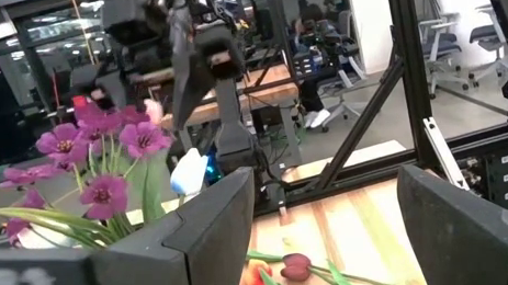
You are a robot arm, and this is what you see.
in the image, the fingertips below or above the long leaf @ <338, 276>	above
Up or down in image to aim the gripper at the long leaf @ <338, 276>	down
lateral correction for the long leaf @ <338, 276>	right
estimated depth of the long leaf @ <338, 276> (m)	0.484
